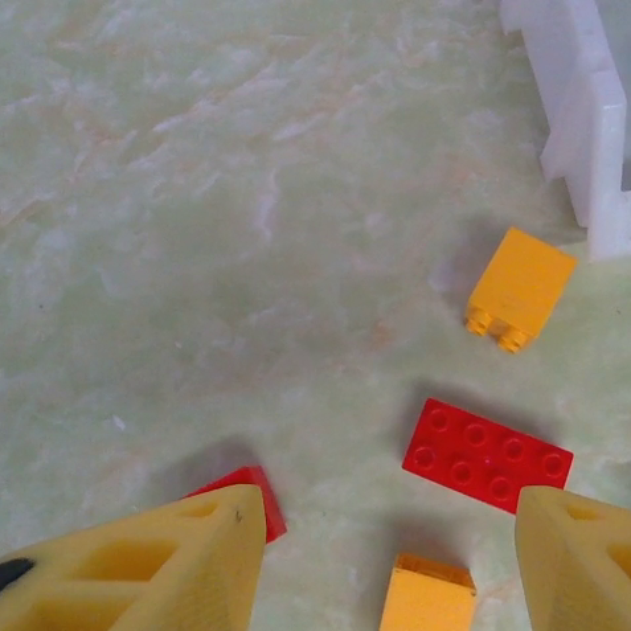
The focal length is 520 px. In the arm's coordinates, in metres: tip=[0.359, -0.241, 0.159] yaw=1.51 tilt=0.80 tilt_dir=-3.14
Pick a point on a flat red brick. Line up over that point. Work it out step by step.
Flat red brick: pixel (488, 454)
Where the gripper would land: (408, 475)
Offset right in the picture ~ 0.033 m
Offset up in the picture ~ 0.009 m
Picture right, in the arm's axes = (cos(yaw), sin(yaw)) = (cos(1.51), sin(1.51)) = (0.061, 0.998)
Picture up, in the arm's axes = (-sin(yaw), cos(yaw)) = (-0.998, 0.061)
Move = offset right * picture right + offset up * picture up = 0.033 * (0.061, 0.998) + 0.009 * (-0.998, 0.061) = (-0.007, 0.033) m
Target = tip + move = (0.359, -0.241) + (-0.007, 0.033) = (0.352, -0.208) m
Distance to move = sqrt((-0.007)**2 + 0.033**2) = 0.034 m
Lined up before the move (within 0.02 m)? 0.034 >= 0.02, so no
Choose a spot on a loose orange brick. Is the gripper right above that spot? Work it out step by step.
Loose orange brick: pixel (426, 599)
Where the gripper would land: (408, 475)
Offset right in the picture ~ 0.008 m
Offset up in the picture ~ -0.044 m
Picture right, in the arm's axes = (cos(yaw), sin(yaw)) = (cos(1.51), sin(1.51)) = (0.061, 0.998)
Picture up, in the arm's axes = (-sin(yaw), cos(yaw)) = (-0.998, 0.061)
Move = offset right * picture right + offset up * picture up = 0.008 * (0.061, 0.998) + (-0.044) * (-0.998, 0.061) = (0.044, 0.005) m
Target = tip + move = (0.359, -0.241) + (0.044, 0.005) = (0.403, -0.236) m
Distance to move = sqrt(0.044**2 + 0.005**2) = 0.044 m
Lined up (within 0.02 m)? 0.044 >= 0.02, so no
